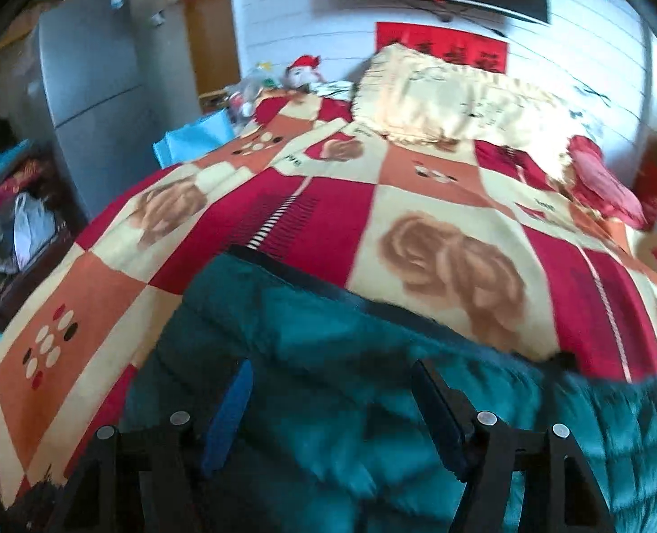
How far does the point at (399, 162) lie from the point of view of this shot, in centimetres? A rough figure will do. Approximately 58 centimetres.
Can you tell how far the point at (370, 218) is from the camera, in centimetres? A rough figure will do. The camera is 38 centimetres from the point at (370, 218).
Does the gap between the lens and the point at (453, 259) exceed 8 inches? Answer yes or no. Yes
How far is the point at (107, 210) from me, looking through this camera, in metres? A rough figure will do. Around 0.44 metres.
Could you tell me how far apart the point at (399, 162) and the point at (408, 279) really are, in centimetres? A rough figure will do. It comes to 38 centimetres.
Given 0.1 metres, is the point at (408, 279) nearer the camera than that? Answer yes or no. No
